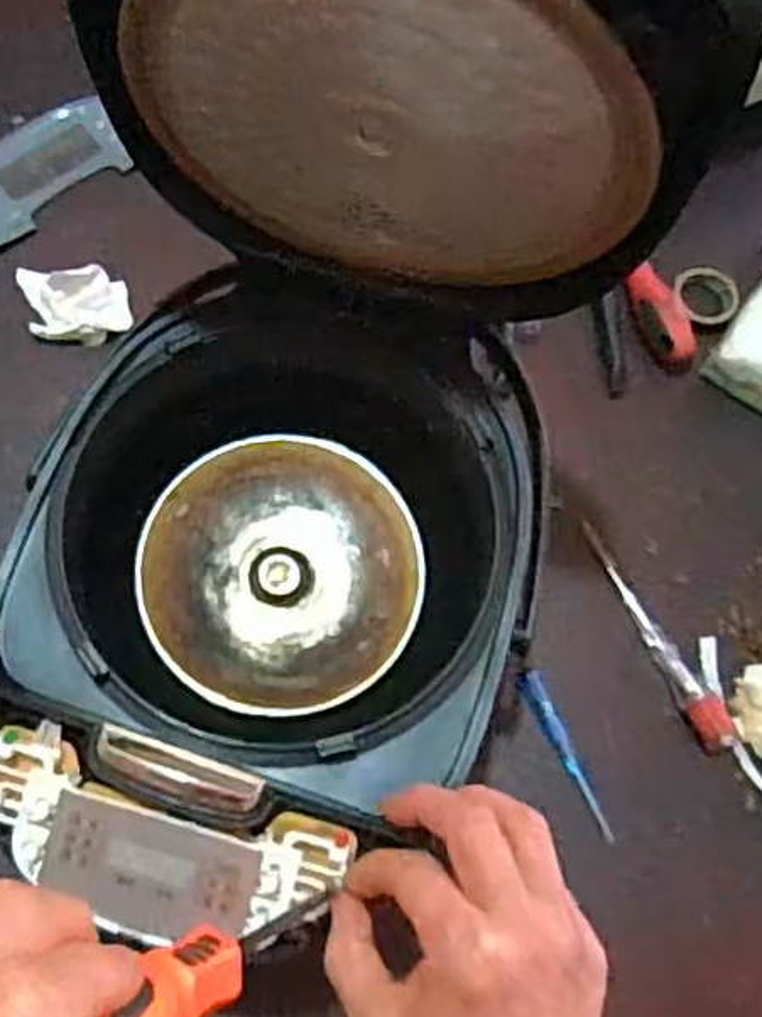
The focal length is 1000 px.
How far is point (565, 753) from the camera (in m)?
0.620
